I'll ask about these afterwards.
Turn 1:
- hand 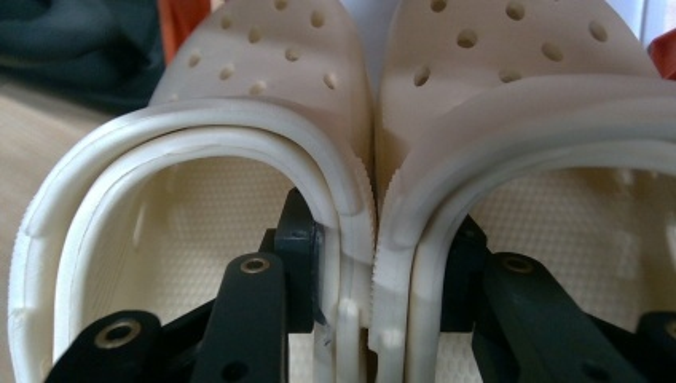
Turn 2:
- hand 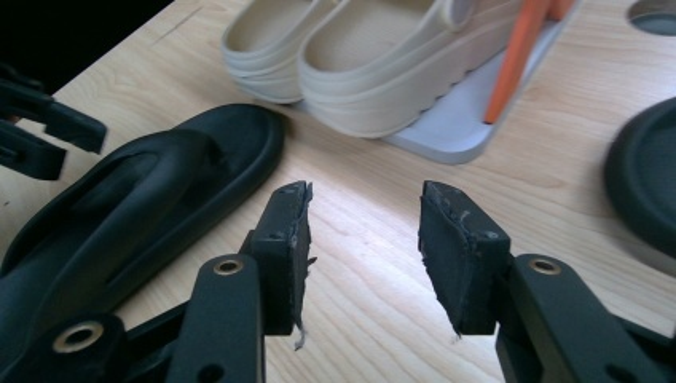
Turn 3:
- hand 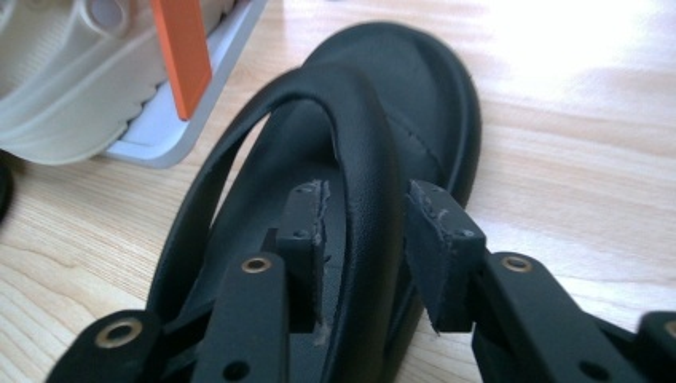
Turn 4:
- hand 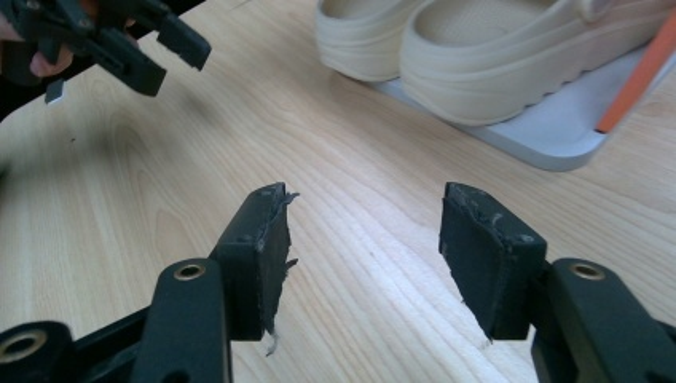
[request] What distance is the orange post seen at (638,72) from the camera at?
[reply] About 7.0 in.
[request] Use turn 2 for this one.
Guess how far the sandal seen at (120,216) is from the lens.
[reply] About 8.1 in.
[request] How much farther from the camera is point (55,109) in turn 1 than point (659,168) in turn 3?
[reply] 3.8 in.
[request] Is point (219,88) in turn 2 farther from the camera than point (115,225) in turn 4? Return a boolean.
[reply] True
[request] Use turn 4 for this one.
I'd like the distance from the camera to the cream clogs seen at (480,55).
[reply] About 7.2 in.
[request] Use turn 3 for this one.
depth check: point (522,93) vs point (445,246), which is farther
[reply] Point (522,93).
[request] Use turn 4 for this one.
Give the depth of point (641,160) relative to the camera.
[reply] About 7.6 in.
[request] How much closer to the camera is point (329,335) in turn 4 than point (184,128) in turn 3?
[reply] 1.5 in.
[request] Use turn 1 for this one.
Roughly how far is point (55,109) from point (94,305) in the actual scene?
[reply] About 8.9 in.
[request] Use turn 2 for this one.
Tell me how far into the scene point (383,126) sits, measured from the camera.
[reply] About 8.9 in.
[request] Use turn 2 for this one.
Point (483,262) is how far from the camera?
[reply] About 2.8 in.
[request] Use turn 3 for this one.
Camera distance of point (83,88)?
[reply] About 7.9 in.
